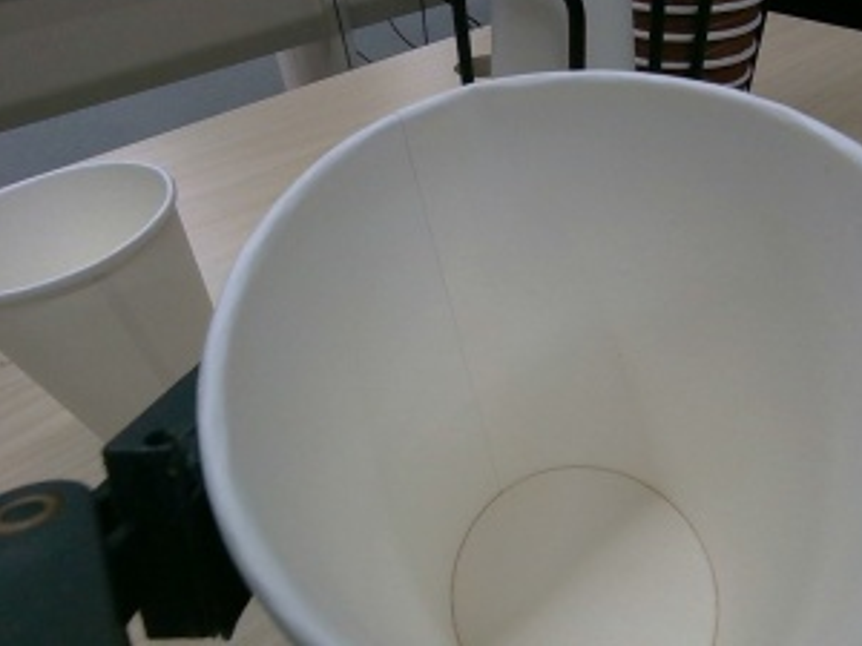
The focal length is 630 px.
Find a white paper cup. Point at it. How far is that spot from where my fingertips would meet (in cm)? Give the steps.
Where the fingertips would meet: pixel (567, 343), depth ≈ 11.4 cm
White paper cup: pixel (41, 236), depth ≈ 20.8 cm
Forward = object depth - fingertip depth = 20.8 - 11.4 = 9.4 cm
Right of the fingertips ≈ -16.9 cm
Down from the fingertips ≈ -2.9 cm
Straight-line distance = √(forward² + right² + down²) = √(9.4² + (-16.9)² + (-2.9)²) = 19.6 cm
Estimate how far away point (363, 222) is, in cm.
9.2
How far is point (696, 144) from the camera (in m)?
0.095
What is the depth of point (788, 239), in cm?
9.2
